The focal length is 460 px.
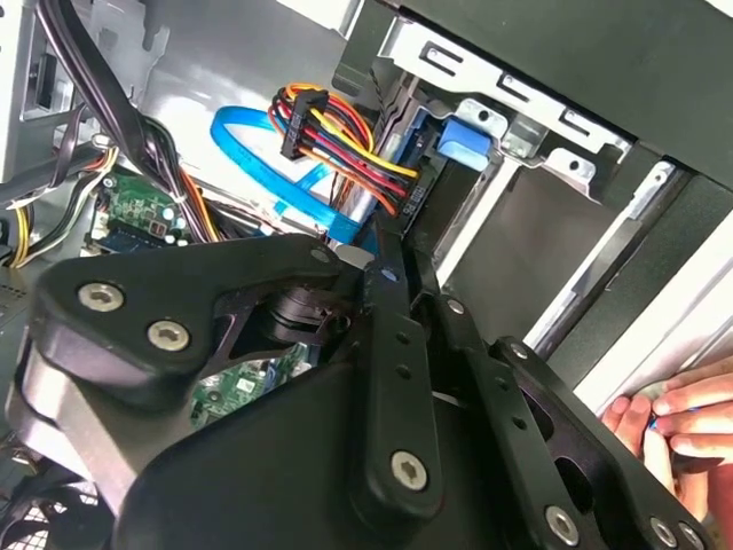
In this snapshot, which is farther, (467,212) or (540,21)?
(467,212)

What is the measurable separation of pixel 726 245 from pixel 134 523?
0.413 m

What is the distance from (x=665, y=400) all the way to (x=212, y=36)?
17.00 inches

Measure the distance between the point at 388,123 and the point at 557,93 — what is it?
3.48 inches

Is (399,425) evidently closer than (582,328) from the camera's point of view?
Yes

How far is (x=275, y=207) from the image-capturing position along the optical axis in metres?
0.255

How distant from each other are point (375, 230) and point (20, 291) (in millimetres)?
284

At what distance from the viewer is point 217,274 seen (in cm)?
8.6

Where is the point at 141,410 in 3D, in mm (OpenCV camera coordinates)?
(-33, 20, 66)

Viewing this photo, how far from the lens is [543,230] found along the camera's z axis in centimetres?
23.1

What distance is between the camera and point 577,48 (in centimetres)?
12.3

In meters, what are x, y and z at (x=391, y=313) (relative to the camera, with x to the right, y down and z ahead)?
(0.006, 0.009, 0.097)

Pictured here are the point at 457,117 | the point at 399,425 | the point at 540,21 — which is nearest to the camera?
the point at 399,425

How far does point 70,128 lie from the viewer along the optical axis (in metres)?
0.218

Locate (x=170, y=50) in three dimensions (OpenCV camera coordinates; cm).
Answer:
(-12.0, -13.7, 27.9)

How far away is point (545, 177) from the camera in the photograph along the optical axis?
25.4 cm

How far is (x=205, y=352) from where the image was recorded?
0.070m

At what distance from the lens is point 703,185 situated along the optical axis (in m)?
0.138

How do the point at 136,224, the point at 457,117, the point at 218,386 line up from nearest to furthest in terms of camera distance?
the point at 457,117 → the point at 136,224 → the point at 218,386

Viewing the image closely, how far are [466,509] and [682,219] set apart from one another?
0.410 feet

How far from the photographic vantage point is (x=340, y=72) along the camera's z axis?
0.130 meters

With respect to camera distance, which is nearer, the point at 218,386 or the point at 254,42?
the point at 254,42

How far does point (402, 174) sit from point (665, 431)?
0.345 m
